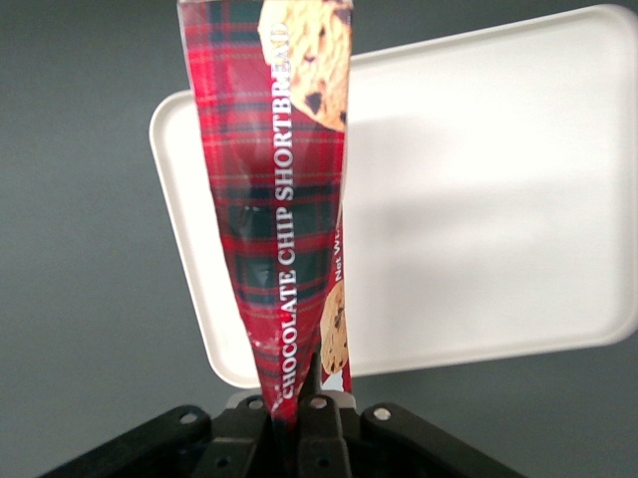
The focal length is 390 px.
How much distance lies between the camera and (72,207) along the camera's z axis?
0.381 meters

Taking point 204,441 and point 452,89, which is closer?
point 204,441

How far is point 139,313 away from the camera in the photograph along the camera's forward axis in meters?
0.402

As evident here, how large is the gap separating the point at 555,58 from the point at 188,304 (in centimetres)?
39.9

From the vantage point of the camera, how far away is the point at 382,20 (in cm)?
31.9

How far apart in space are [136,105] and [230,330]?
0.233 meters

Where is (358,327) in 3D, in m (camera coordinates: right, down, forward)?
(0.036, 0.082, 0.384)

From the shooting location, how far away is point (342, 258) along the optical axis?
19.6 cm

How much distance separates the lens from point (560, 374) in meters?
0.380

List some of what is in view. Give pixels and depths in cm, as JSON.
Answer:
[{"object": "box", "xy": [274, 200], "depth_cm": 8.7}, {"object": "cream-white tray", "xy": [479, 200], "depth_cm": 34.8}]

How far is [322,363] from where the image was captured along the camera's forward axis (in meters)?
0.168

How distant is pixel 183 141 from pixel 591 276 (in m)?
0.397

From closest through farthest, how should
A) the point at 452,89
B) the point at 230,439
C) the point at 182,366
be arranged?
1. the point at 230,439
2. the point at 452,89
3. the point at 182,366

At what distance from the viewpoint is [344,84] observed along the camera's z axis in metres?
0.088

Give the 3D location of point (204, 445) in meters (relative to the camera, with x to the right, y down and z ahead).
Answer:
(-0.032, 0.054, 0.104)

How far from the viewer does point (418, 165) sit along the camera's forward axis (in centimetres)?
34.5

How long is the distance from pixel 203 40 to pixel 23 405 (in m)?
0.534

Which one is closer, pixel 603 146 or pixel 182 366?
pixel 603 146
